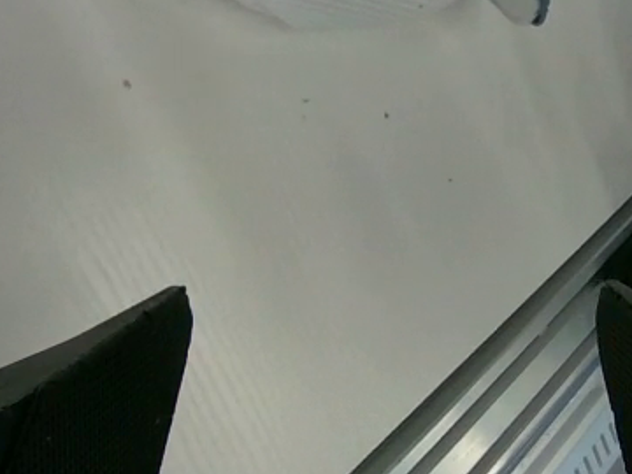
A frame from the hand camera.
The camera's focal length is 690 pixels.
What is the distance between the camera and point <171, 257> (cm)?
Depth: 29.3 cm.
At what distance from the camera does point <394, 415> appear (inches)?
Looks like 14.0 in.
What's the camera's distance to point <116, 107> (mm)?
Around 281 mm.
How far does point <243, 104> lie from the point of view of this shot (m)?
The camera is 0.311 m from point <243, 104>.
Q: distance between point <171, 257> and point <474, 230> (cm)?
Close to 17.9 cm.
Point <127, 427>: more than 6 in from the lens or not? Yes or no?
No
